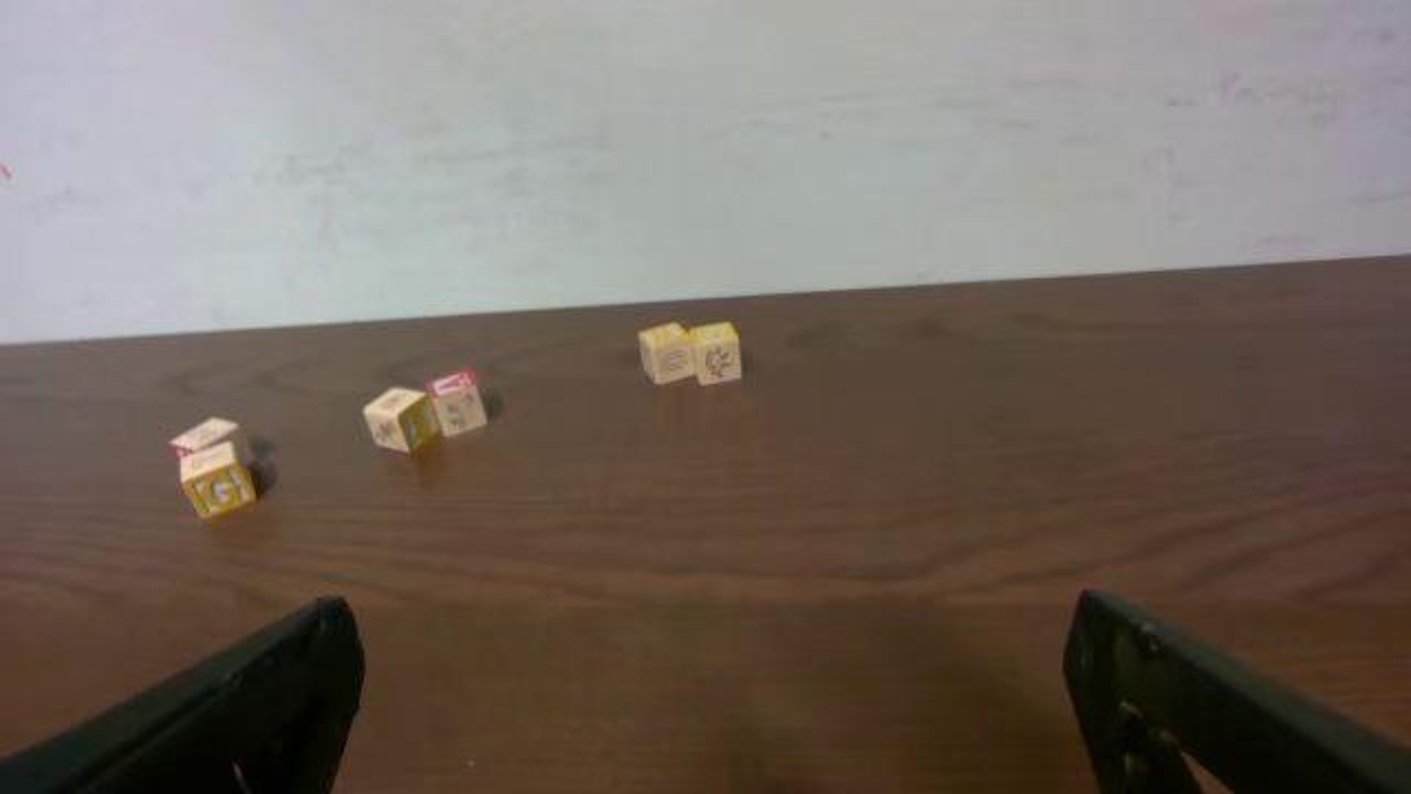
Turn the picture a full 360 degrees. Is the pale end block near (664, 342) now to the left or right of the tree cube near (400, 415)?
A) right
B) left
A)
To slide the pale end block near (664, 342) away from the tree cube near (400, 415), which way should I push it, left or right, from the camera's view?
A) right
B) left
A)
